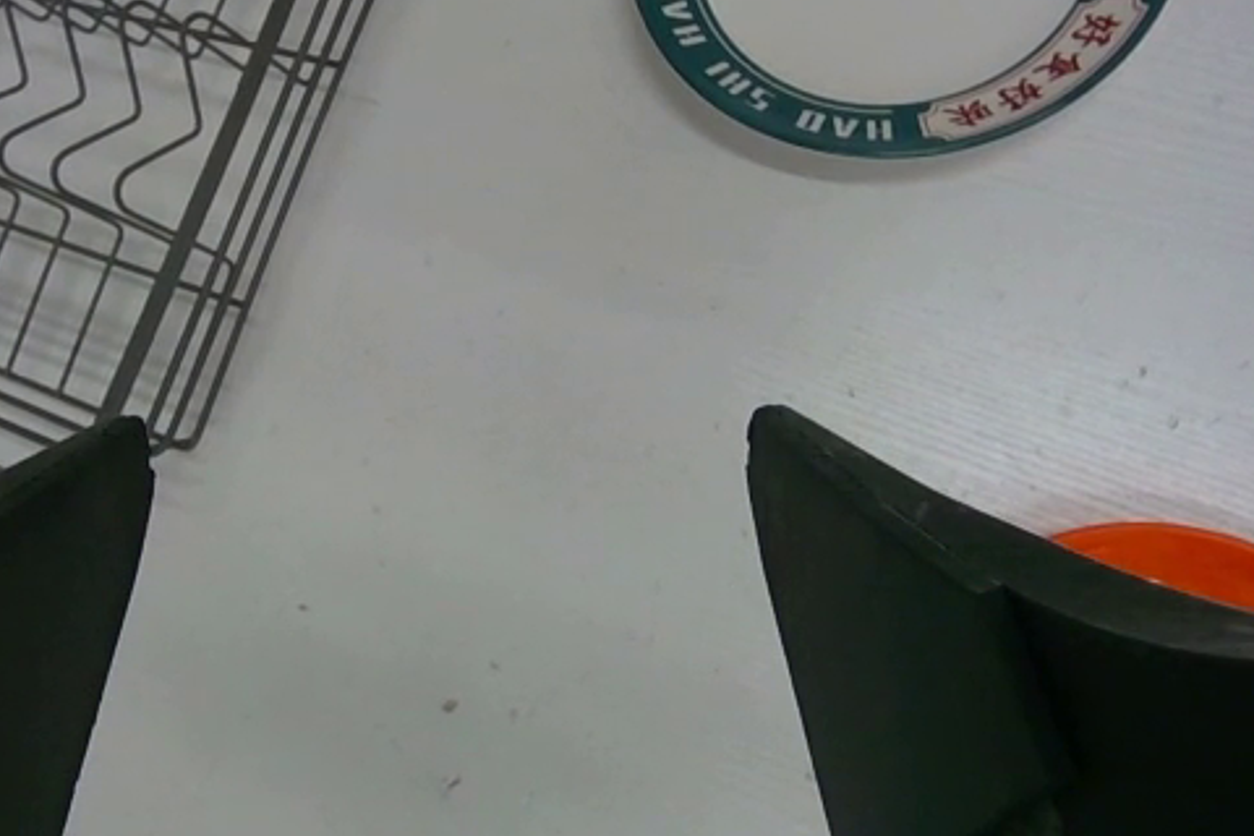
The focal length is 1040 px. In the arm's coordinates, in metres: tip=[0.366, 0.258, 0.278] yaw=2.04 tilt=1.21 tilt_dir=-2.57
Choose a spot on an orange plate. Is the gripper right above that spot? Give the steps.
Orange plate: pixel (1205, 565)
Going straight down, the gripper lands at: (653, 558)
Error right in the image ≈ 0.175 m
Error up in the image ≈ -0.009 m
Image right, in the arm's axes = (cos(yaw), sin(yaw)) = (cos(2.04), sin(2.04)) = (-0.452, 0.892)
Image up, in the arm's axes = (-sin(yaw), cos(yaw)) = (-0.892, -0.452)
Move = error right × image right + error up × image up = 0.175 × (-0.452, 0.892) + (-0.009) × (-0.892, -0.452) = (-0.071, 0.160) m
Target = tip + move = (0.366, 0.258) + (-0.071, 0.160) = (0.295, 0.418) m
Distance to move = √((-0.071)² + 0.160²) = 0.175 m
Lined up (within 0.02 m)? 0.175 ≥ 0.02, so no
